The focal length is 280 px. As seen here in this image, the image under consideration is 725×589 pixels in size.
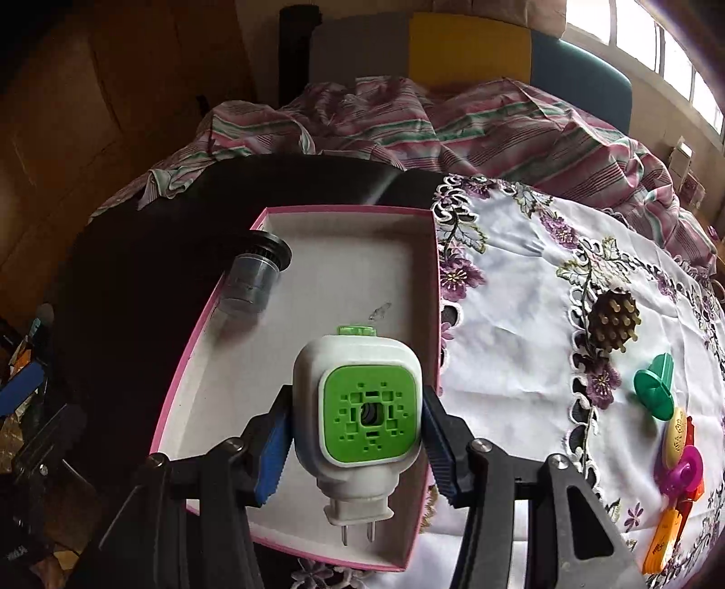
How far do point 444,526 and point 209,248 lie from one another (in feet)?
1.265

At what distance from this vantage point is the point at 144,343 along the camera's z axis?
24.8 centimetres

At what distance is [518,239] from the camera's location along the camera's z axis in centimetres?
28.1

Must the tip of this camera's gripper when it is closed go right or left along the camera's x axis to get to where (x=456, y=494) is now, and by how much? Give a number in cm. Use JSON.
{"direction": "right", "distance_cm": 2.7}

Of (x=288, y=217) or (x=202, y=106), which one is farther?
(x=202, y=106)

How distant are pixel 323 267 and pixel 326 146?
435 mm

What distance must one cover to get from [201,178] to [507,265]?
573 millimetres

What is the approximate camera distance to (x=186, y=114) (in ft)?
2.491

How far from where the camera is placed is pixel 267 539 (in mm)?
135

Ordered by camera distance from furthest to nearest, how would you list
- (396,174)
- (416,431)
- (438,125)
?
(438,125)
(396,174)
(416,431)

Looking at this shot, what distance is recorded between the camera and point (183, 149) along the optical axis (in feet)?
1.709

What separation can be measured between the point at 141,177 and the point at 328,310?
84.7 centimetres

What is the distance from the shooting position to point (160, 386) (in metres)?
0.217

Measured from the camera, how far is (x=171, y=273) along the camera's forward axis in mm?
305

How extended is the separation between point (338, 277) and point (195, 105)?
1204 mm

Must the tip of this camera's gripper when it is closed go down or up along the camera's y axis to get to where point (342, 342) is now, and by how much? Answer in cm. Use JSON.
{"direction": "up", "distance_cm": 2.7}

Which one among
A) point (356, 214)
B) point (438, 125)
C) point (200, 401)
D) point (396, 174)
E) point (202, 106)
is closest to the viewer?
point (200, 401)

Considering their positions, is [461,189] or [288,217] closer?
[288,217]

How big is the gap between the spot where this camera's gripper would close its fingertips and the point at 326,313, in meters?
0.117

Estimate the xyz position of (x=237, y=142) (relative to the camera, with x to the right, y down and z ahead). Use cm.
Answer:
(-26.3, -38.6, 48.5)

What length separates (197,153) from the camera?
1.633 ft

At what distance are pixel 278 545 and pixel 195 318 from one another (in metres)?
0.229

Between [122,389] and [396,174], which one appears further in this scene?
[396,174]

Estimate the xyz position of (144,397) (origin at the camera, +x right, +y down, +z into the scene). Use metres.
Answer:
(-0.213, 0.081, 0.211)

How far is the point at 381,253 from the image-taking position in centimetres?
27.2

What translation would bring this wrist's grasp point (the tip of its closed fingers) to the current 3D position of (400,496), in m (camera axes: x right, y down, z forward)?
(0.028, 0.080, 0.022)

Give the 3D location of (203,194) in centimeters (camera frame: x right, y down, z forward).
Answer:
(-28.1, -22.4, 41.9)
